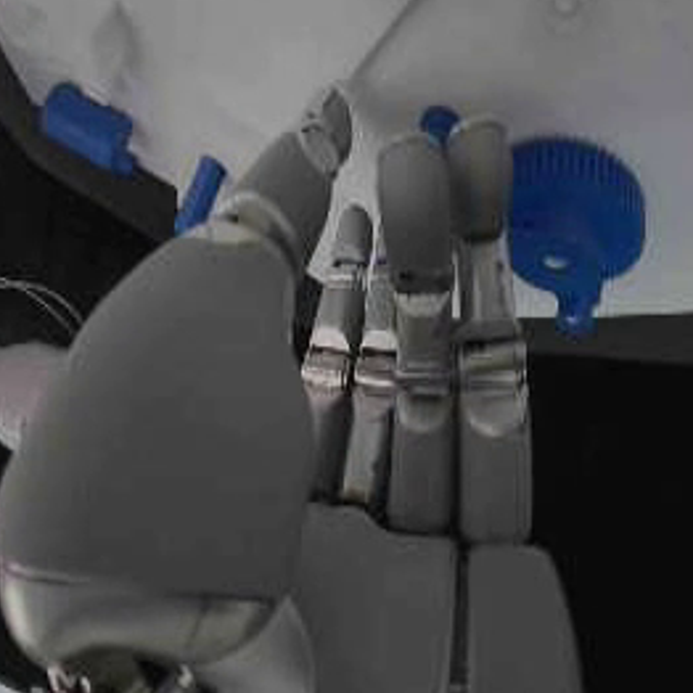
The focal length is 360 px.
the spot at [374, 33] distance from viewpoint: 8.2 cm
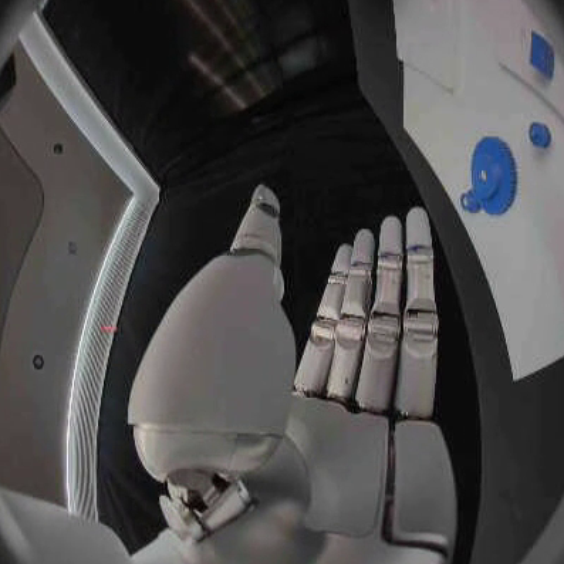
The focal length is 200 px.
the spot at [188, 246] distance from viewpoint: 110.4 cm
